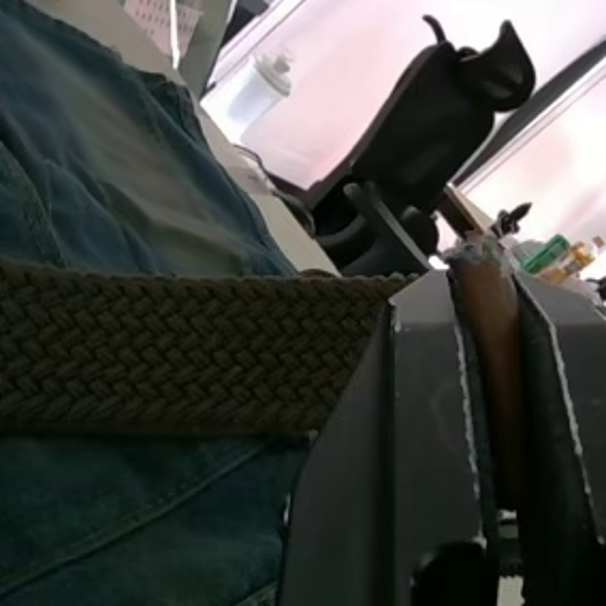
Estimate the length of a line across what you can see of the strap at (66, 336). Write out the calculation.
Real size ≈ 3.9 cm
Endpoints: (63, 434), (69, 272)
Size in the image = sqrt((69 - 63)^2 + (434 - 272)^2) = 162 px
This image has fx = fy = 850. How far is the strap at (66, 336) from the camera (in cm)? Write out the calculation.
Distance = focal length * real size / size in the image = 850 * 3.9 / 162 = 20.5 cm
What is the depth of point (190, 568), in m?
0.239
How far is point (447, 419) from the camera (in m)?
0.068
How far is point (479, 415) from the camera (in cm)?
7.0
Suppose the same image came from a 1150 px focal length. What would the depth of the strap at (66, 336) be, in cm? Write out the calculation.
Distance = focal length * real size / size in the image = 1150 * 3.9 / 162 = 27.7 cm
